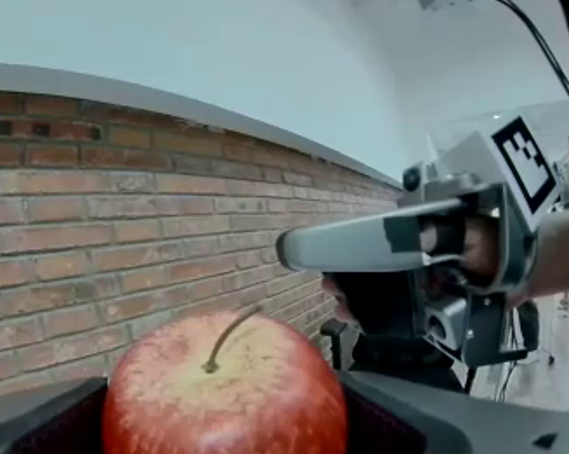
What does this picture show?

A red apple is close to the camera at the bottom, with a hand holding a gripper-like device on the right and a brick wall behind.

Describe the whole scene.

A shiny red apple with a brown stem is in the foreground, between dark gripper parts at the bottom edge. On the right, a hand holds a grey and black device with a black-and-white square marker on it. Behind them are a brick wall with a plain pale surface above it and what looks like a black chair.

How far away from the viewer does the spot at 54,278 sit? [millimeters]

370 millimeters

